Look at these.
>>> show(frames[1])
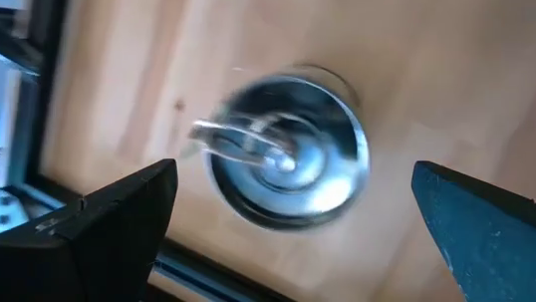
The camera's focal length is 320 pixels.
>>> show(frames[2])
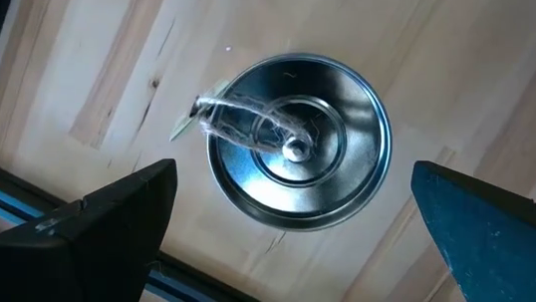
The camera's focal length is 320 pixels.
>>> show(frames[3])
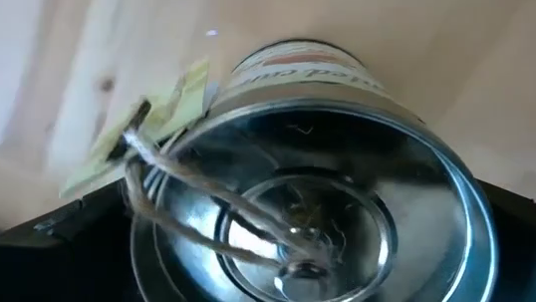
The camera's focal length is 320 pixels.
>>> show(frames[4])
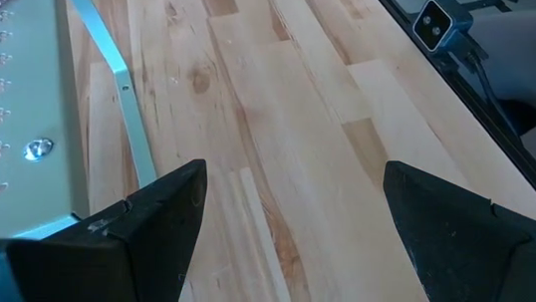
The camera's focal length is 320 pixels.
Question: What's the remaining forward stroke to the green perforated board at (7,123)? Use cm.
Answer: 1.4

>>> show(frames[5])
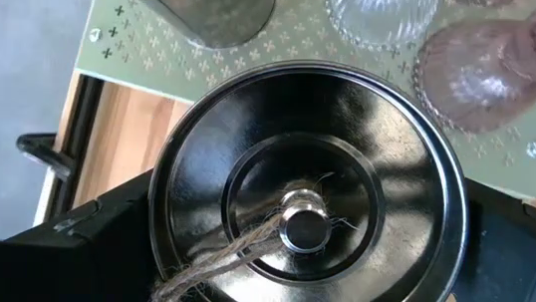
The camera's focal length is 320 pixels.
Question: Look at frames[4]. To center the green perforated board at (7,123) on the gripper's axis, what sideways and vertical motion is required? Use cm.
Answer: 10.6 to the left / 1.6 up

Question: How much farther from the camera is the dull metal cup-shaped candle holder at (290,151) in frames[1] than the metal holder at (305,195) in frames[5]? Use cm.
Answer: 7.0

